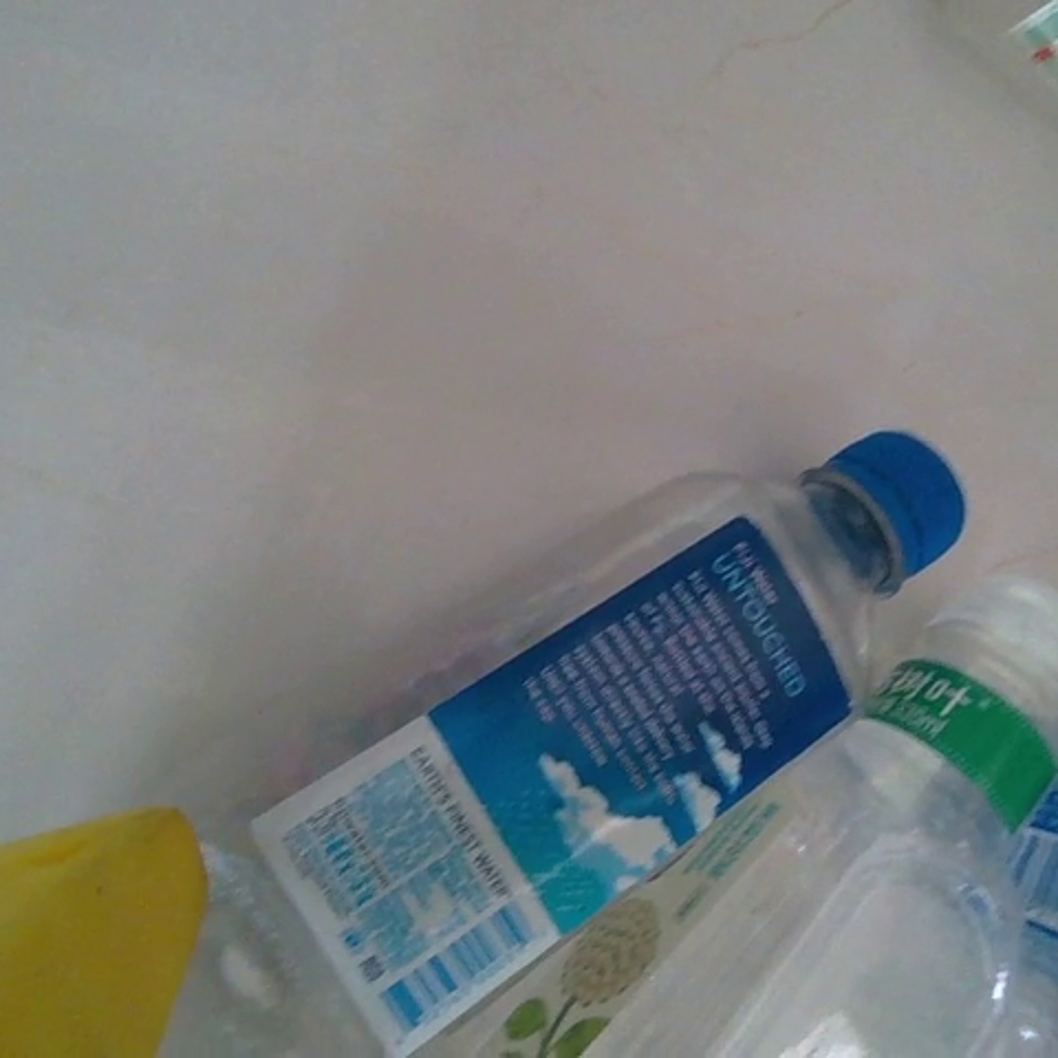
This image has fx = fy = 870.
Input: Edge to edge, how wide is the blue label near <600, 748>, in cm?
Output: I'd say 4 centimeters.
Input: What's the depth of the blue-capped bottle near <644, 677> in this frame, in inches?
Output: Estimated at 5 inches.
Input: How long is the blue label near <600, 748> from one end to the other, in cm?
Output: About 6 centimeters.
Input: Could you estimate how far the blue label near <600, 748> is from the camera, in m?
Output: Looks like 0.13 meters.
